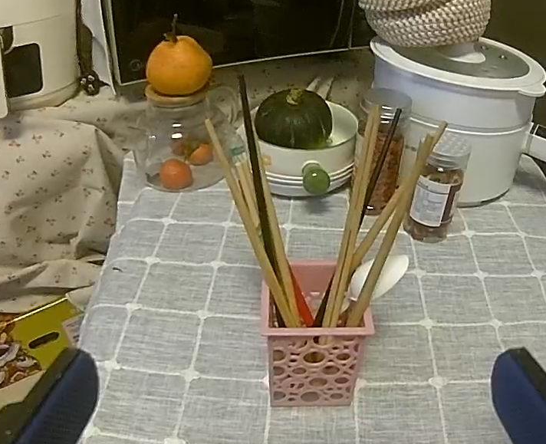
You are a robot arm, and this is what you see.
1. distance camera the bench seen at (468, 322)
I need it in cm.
Maybe 43.2 cm.
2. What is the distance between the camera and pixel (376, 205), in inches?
22.3 in, roughly.
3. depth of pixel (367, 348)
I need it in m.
0.413 m, roughly.
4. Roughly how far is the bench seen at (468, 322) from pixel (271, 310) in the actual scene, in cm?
It comes to 22.3 cm.
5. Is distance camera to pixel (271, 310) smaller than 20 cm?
no
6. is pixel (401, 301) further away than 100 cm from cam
no
